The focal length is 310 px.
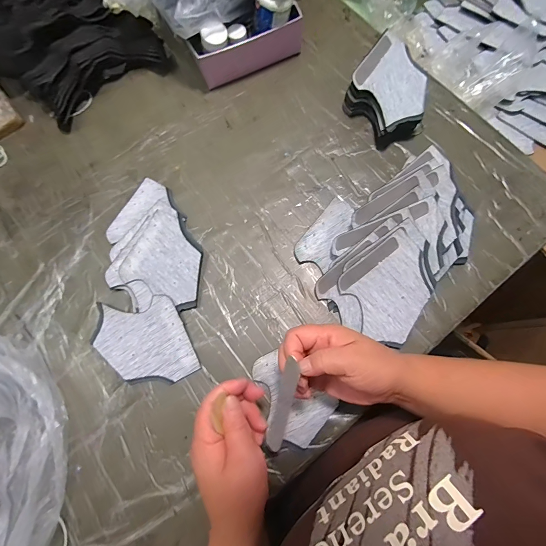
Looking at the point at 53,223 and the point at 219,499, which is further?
the point at 53,223

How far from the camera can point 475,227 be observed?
40.9 centimetres

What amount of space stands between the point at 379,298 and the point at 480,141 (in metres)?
0.288

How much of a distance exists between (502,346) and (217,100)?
3.251 feet

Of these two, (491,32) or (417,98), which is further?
(491,32)

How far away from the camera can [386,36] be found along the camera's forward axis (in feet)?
1.402

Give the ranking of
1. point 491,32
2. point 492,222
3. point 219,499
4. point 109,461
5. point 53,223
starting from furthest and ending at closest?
point 491,32
point 53,223
point 492,222
point 109,461
point 219,499

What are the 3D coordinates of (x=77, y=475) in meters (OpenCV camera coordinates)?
(-0.221, 0.229, 0.368)

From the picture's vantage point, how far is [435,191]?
375 mm

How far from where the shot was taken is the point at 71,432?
1.241ft

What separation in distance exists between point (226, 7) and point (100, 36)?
0.214 m

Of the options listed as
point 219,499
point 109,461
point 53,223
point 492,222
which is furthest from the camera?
point 53,223

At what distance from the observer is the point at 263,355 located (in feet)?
1.269

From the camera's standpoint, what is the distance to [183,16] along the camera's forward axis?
1.322ft

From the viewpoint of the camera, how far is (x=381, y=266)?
0.382 meters

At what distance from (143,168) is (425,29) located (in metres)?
0.557

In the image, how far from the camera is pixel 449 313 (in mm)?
385

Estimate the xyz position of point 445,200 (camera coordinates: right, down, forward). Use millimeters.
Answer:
(216, -91, 373)

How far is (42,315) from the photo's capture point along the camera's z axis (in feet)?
1.377

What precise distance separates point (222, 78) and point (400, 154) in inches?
11.83

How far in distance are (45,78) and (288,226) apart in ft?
1.354

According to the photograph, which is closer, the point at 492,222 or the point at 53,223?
the point at 492,222

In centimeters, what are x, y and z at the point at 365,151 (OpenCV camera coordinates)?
(13.9, -18.2, 45.2)
